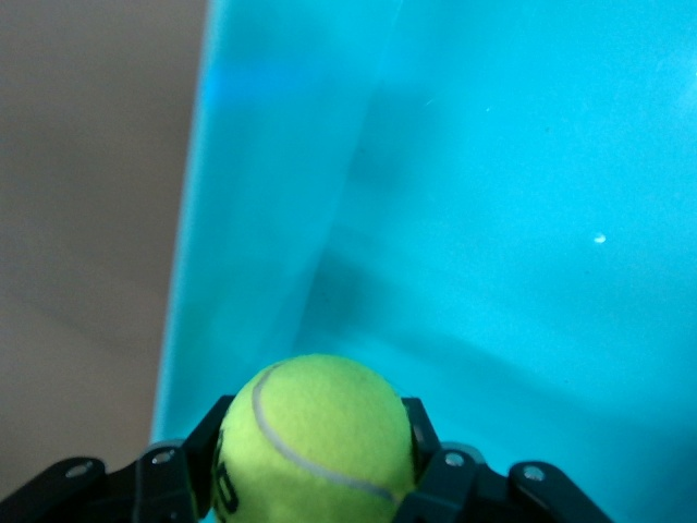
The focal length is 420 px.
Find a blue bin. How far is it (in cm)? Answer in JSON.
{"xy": [441, 191], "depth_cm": 19.9}
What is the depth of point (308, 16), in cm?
12.0
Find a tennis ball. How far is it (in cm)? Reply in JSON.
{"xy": [316, 438], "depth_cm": 10.8}
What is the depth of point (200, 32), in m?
0.208
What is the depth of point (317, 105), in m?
0.147
